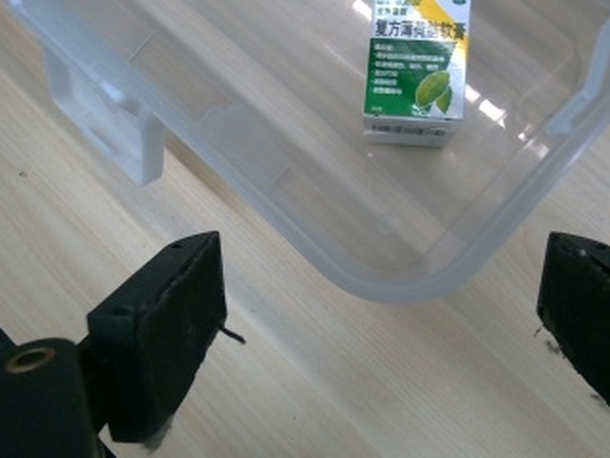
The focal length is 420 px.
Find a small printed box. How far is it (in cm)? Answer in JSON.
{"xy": [422, 27], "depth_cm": 19.0}
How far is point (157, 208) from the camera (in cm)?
24.3
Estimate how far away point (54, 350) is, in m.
0.06
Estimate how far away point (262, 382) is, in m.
0.23
